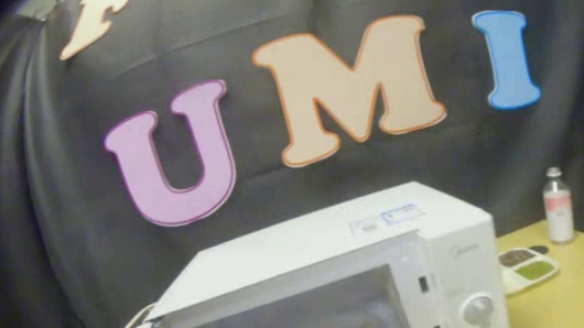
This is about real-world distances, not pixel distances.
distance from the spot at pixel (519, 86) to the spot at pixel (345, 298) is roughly 684mm
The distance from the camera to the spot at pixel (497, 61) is 714mm.
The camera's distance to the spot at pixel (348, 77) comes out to 725mm.
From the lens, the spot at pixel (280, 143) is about 747mm away.
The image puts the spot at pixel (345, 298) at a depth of 611mm.
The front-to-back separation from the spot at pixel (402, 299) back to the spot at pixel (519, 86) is 359mm.
